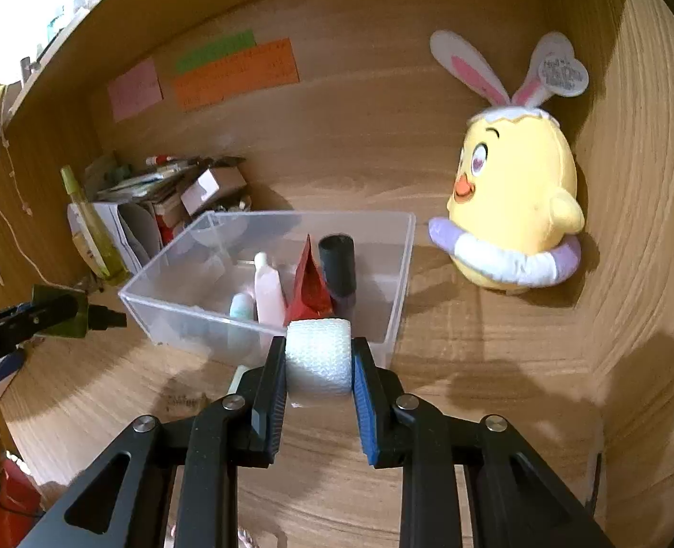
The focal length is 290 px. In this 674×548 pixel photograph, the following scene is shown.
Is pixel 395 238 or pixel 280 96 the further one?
pixel 280 96

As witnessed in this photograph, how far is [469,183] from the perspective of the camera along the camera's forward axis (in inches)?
9.32

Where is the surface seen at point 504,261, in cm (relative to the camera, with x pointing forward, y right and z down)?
(19.8, 12.8, -0.9)

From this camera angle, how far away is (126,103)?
368mm

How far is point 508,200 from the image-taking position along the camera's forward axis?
201 millimetres

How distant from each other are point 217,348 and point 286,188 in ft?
0.884

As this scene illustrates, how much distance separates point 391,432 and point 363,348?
0.042 metres

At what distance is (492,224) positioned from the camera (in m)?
0.214

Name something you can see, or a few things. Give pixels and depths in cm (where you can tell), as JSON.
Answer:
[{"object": "clear plastic bin", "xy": [169, 313]}, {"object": "red packet", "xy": [309, 282], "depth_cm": 24.2}, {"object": "dark cylinder", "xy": [338, 262], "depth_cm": 21.1}, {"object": "yellow chick plush", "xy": [512, 205], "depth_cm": 20.0}, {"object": "pink-white bottle", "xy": [268, 291], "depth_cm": 30.3}]

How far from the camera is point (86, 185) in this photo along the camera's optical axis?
35.7 cm

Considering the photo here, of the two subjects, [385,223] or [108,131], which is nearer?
[385,223]

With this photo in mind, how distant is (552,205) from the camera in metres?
0.154

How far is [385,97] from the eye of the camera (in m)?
0.306

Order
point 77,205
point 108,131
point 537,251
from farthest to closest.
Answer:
point 108,131
point 77,205
point 537,251

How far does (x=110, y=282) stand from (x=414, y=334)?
47.7cm

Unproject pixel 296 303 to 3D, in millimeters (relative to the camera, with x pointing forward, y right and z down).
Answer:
(221, -31, 23)

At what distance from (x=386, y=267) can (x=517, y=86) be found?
26.0cm

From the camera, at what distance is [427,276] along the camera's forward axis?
0.313 m
